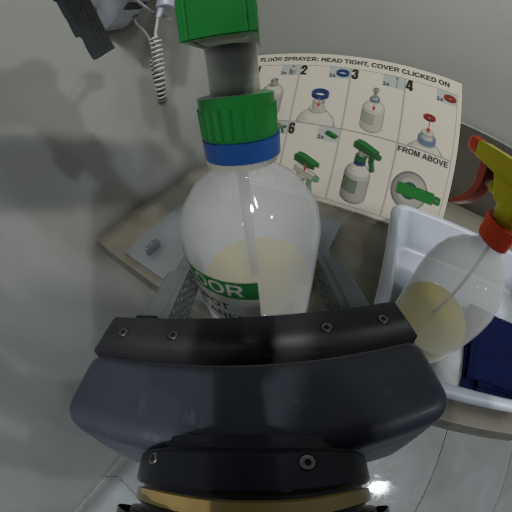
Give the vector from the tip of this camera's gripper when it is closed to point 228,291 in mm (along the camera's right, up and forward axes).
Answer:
(-13, -16, -53)

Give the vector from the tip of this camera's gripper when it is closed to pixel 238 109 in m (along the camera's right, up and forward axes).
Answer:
(-0.005, 0.054, -0.093)

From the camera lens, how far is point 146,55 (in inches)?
11.45

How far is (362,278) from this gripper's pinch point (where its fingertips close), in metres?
0.179

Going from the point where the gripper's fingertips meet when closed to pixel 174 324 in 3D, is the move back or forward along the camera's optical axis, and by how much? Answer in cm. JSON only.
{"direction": "back", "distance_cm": 8.9}

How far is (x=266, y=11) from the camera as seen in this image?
0.309 m

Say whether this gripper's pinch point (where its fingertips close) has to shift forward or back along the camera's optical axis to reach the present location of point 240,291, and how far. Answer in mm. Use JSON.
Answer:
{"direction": "back", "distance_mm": 55}

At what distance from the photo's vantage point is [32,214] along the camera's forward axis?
0.244 meters

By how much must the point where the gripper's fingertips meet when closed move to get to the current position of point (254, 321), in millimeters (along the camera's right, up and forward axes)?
(0, -21, -89)

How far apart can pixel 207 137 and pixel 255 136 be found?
2.0 centimetres

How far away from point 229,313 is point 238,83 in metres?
0.114

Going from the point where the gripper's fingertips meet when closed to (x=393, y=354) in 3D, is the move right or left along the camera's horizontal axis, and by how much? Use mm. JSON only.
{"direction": "right", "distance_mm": 40}

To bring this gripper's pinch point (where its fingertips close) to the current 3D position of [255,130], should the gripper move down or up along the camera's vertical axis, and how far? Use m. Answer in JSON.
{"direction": "up", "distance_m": 0.049}

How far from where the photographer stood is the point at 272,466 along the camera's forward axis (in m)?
0.028

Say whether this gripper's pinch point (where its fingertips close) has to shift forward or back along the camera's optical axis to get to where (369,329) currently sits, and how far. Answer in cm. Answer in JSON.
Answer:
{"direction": "back", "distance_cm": 9.9}

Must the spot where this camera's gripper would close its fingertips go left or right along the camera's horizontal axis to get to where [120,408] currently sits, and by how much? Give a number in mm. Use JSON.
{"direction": "left", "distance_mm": 35}

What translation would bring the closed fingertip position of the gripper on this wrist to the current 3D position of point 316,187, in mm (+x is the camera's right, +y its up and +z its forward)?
(109, 123, 224)

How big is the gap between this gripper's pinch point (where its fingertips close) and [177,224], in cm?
24.9

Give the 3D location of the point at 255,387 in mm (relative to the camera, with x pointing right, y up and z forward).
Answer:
(0, -33, 51)

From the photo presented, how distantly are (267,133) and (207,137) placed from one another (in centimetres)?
2.4
